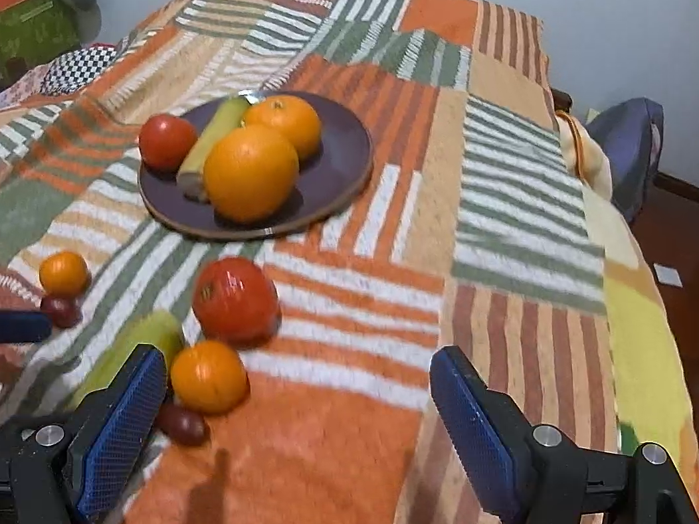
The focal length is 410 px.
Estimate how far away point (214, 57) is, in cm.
48.2
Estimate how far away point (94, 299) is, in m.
0.244
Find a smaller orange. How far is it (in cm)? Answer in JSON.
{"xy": [62, 274], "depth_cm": 23.5}
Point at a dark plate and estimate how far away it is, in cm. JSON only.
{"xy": [335, 175], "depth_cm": 31.6}
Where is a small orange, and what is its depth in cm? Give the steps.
Pixel: (209, 379)
Edge pixels: (193, 345), (224, 413)
Span in the image = √((224 − 193)² + (413 − 345)²) = 75 px
Physical span ≈ 3.6 cm
Distance = focal length × physical span / span in the image = 410 × 3.6 / 75 = 19.7 cm
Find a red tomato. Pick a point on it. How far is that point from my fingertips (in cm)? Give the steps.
Where the fingertips would meet: at (299, 362), depth ≈ 12.9 cm
Red tomato: at (235, 299), depth ≈ 20.5 cm
Ahead = object depth − fingertip depth = 20.5 − 12.9 = 7.6 cm
Right of the fingertips ≈ -3.1 cm
Down from the fingertips ≈ -1.1 cm
Straight-line distance = √(ahead² + right² + down²) = √(7.6² + (-3.1)² + (-1.1)²) = 8.3 cm
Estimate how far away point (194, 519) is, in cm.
14.8
